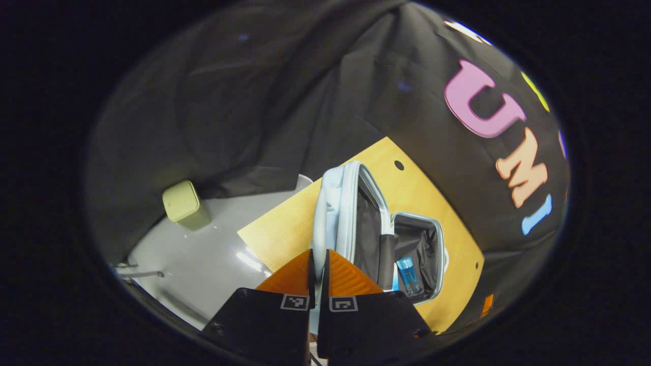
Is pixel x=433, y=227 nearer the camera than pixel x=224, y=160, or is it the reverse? pixel x=433, y=227
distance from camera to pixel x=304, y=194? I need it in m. 0.374 metres
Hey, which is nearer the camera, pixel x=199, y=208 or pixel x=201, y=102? pixel x=201, y=102
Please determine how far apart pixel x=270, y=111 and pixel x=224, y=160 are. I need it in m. 0.324 metres
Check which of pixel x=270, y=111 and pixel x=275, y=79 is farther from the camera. pixel x=270, y=111
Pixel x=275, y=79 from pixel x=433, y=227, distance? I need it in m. 0.767 metres
